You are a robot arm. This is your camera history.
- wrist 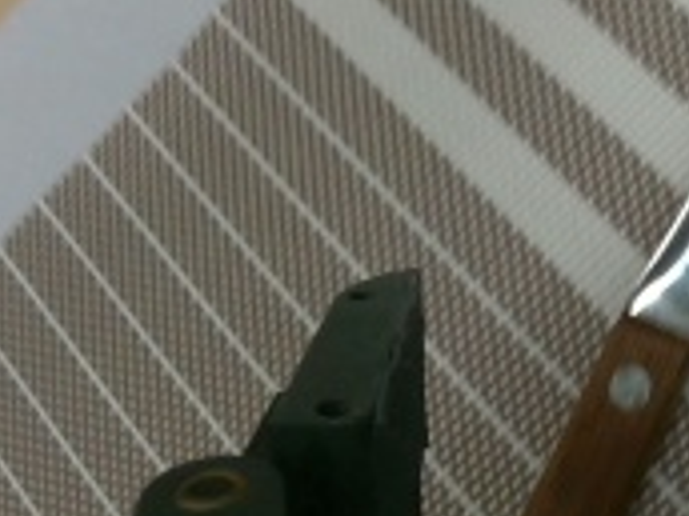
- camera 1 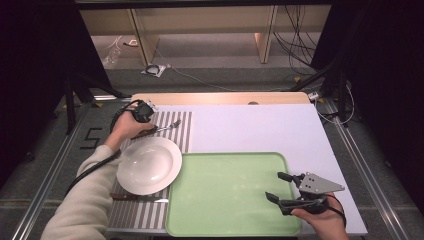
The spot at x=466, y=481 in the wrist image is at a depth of fourteen centimetres.
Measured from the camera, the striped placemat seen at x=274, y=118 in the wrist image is seventeen centimetres away.
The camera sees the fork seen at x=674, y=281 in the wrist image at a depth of thirteen centimetres.
